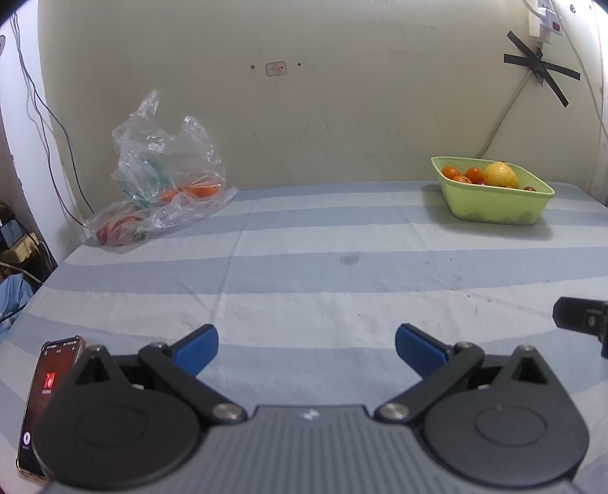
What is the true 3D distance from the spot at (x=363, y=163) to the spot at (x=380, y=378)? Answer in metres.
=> About 0.415 metres
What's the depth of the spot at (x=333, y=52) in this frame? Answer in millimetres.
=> About 382 millimetres
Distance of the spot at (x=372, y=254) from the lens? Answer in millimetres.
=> About 303 millimetres
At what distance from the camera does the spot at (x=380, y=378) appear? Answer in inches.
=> About 7.3 inches
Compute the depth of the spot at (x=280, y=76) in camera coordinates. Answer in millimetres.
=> About 412 millimetres
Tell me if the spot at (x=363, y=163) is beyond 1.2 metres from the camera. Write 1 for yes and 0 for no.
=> 0
